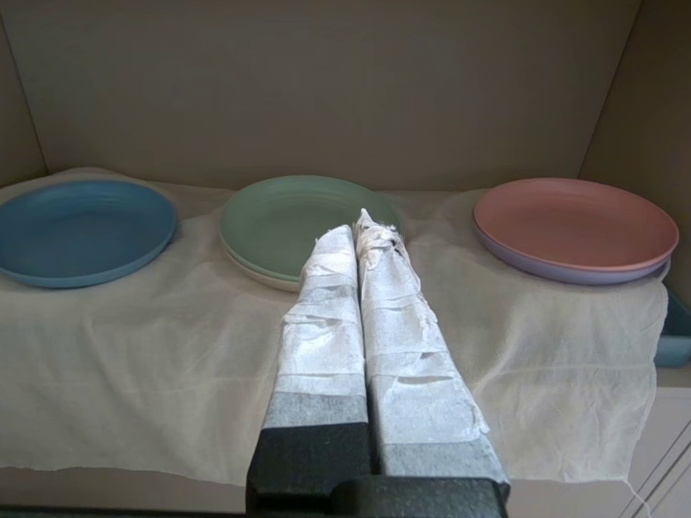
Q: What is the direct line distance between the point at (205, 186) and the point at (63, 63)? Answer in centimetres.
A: 23.7cm
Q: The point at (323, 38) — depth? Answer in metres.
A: 0.598m
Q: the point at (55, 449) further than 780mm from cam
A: No
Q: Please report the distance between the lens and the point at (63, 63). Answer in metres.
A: 0.593m
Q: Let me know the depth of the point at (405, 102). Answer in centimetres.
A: 64.7cm
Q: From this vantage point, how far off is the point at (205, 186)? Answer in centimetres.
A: 69.6cm
